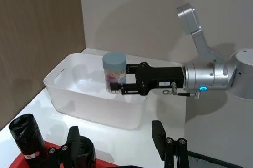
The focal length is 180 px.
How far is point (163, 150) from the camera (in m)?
0.155
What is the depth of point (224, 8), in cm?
62.1
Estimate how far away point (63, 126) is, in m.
0.522
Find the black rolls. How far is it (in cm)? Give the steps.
Pixel: (30, 138)
Endpoints: (22, 153), (44, 142)
Span in the image = √((44 - 22)² + (153 - 142)²) = 25 px
Real span ≈ 4.6 cm
Distance = focal length · real span / span in the image = 180 · 4.6 / 25 = 33.1 cm
